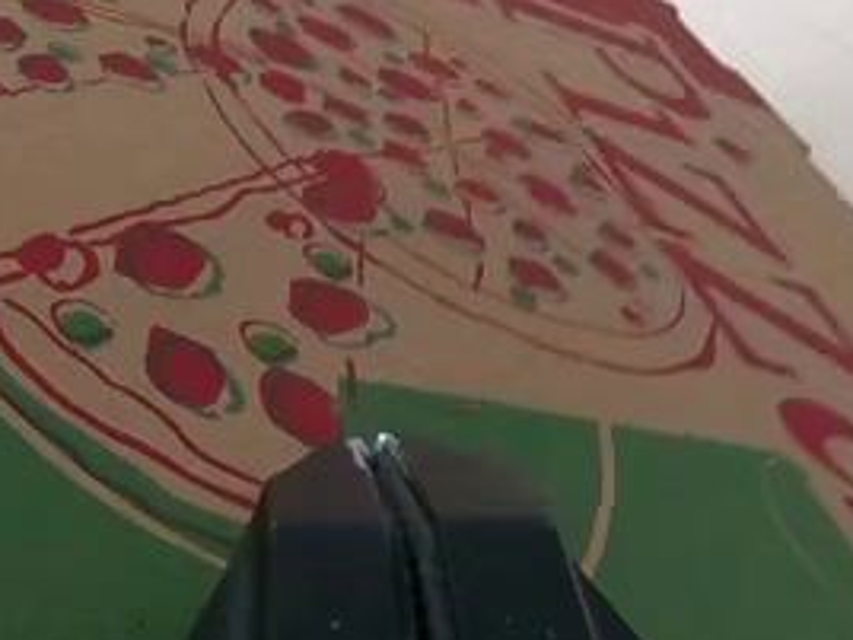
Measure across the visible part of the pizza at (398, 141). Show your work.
True size: about 8.6 cm
Edge pixels: (189, 17), (707, 324)
Size in pixels = sqrt((707 - 189)^2 + (324 - 17)^2) = 602 px
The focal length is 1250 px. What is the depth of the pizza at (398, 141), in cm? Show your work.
Distance = focal length * true size / size in pixels = 1250 * 8.6 / 602 = 17.9 cm
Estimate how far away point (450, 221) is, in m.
0.166
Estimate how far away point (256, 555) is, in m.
0.081
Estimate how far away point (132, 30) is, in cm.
16.7
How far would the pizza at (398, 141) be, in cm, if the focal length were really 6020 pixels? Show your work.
Distance = focal length * true size / size in pixels = 6020 * 8.6 / 602 = 86.0 cm
